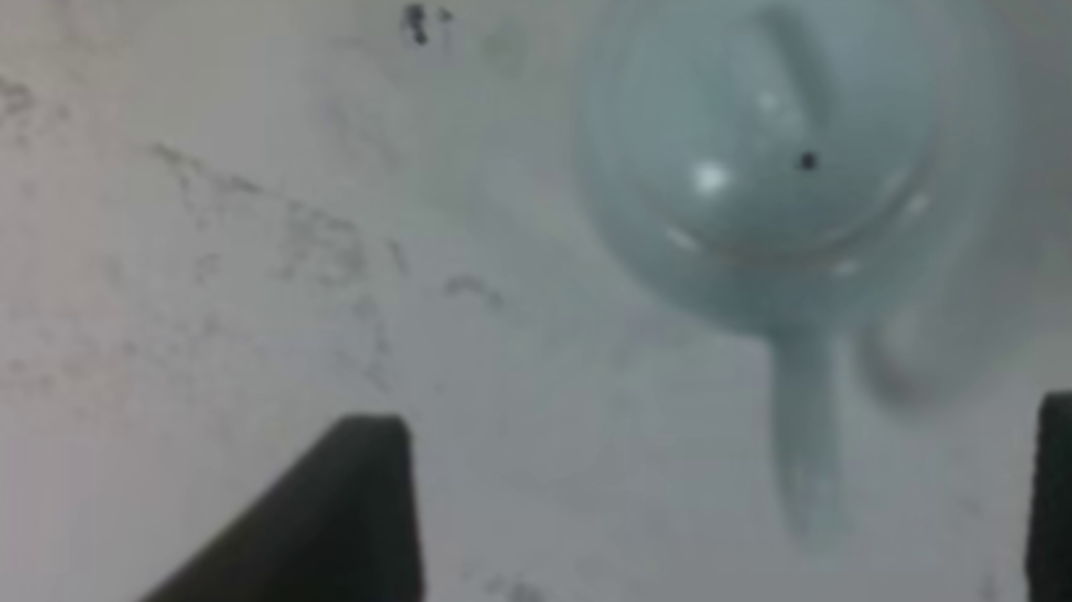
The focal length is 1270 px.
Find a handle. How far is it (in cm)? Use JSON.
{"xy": [804, 366], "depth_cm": 25.3}
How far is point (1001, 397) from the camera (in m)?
0.247
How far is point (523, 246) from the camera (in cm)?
26.4
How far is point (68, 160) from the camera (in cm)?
28.1
